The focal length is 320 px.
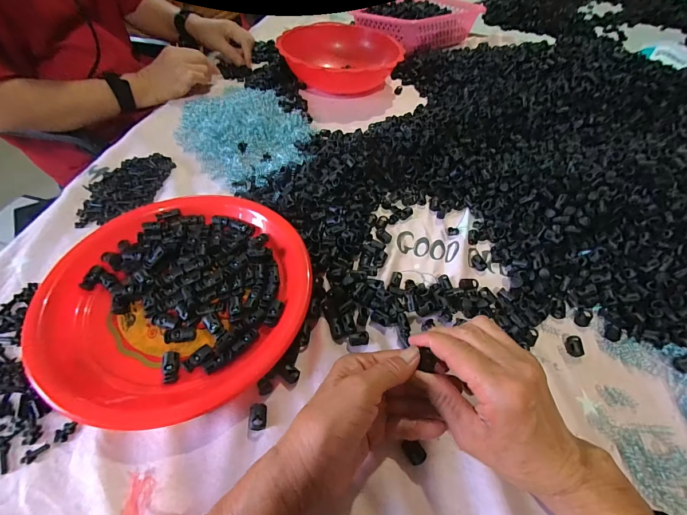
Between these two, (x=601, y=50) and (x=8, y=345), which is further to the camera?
(x=601, y=50)

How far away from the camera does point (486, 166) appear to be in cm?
45.6

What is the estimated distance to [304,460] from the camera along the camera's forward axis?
200 mm

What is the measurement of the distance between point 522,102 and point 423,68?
0.759ft

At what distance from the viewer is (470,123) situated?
52.8cm

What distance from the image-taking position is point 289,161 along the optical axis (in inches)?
17.77

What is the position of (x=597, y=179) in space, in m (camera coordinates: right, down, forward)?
(0.309, -0.095, 0.389)

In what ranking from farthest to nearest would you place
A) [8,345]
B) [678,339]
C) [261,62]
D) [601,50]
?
[261,62], [601,50], [678,339], [8,345]

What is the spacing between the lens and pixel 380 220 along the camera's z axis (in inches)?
16.77

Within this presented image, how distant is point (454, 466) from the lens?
265 millimetres

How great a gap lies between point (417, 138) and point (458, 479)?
407mm

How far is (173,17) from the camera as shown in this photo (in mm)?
657

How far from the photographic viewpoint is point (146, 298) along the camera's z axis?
1.059ft

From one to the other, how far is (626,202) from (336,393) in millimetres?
400

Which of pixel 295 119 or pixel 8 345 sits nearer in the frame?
pixel 8 345

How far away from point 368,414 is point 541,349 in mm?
224

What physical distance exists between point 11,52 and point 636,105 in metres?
0.969

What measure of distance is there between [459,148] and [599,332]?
0.290m

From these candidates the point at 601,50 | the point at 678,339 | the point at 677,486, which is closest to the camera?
the point at 677,486

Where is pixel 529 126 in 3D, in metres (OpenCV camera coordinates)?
(0.305, -0.215, 0.524)

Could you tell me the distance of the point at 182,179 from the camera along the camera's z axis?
1.483 ft

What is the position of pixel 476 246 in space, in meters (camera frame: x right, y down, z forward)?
(0.172, -0.015, 0.416)

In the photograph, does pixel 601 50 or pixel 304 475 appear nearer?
pixel 304 475
